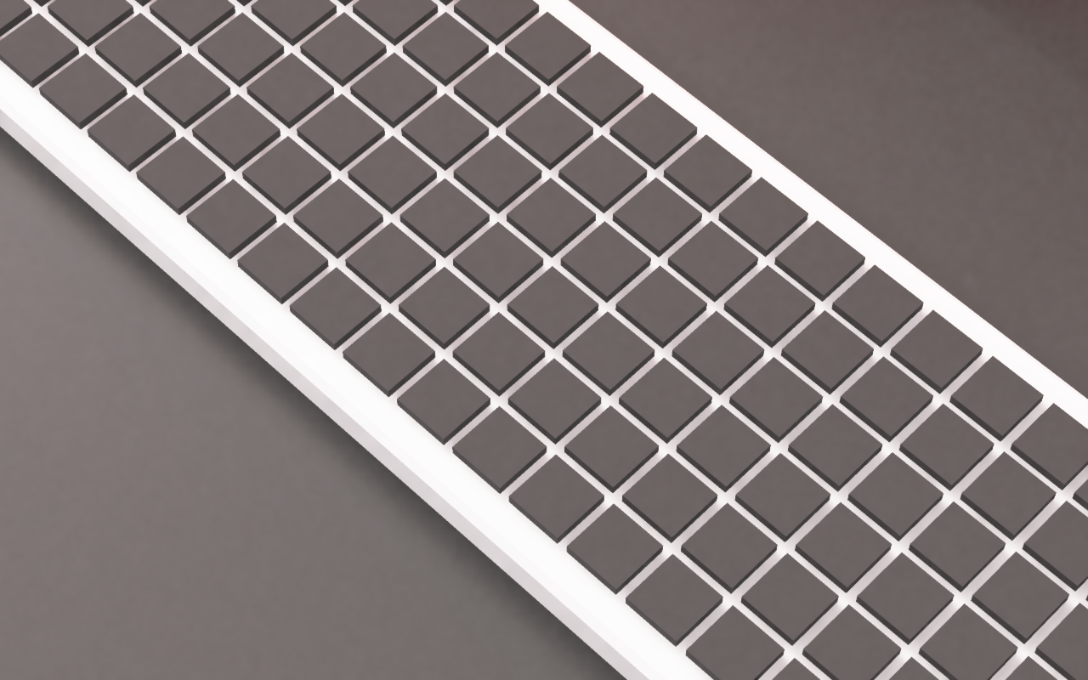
1. From the camera, how far is the point at 1040,104? Answer in mm. Roughly is fine. Don't use digits.
Seven hundred twenty-seven millimetres.
2. camera to the point at 726,320 distance pls
Answer in mm. Roughly is fine. Don't use digits.
Six hundred seventy millimetres.
3. What's the distance to the point at 439,420 from the camera position? Answer in mm. Roughly is fine. Don't use digits.
Six hundred fifty-four millimetres.
4. Could you work out the distance between the point at 119,4 and the point at 1040,104? Answer in mm. Roughly is fine. Don't use digits.
Two hundred forty-seven millimetres.
5. How far off is the point at 868,280 from whoever took this picture? Answer in mm. Roughly is fine. Don't use digits.
Six hundred seventy-seven millimetres.
